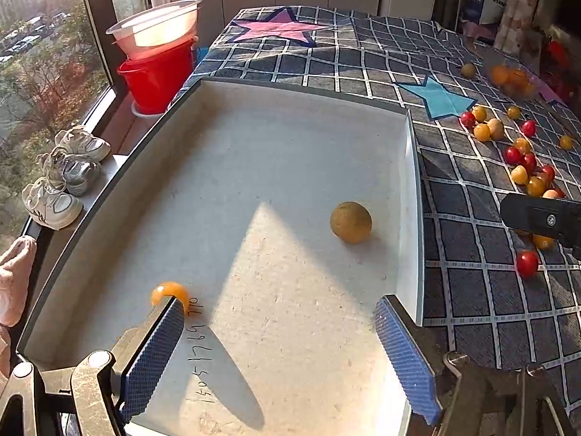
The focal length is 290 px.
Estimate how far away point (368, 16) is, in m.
0.525
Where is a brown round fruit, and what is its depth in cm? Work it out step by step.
Position in the image: (351, 222)
Edge pixels: (351, 201), (351, 244)
Size in the image = 244 - 201 = 43 px
Real size ≈ 2.7 cm
Distance from the camera = focal length * real size / size in the image = 290 * 2.7 / 43 = 18.2 cm
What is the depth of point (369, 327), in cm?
16.0
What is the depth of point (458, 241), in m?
0.197
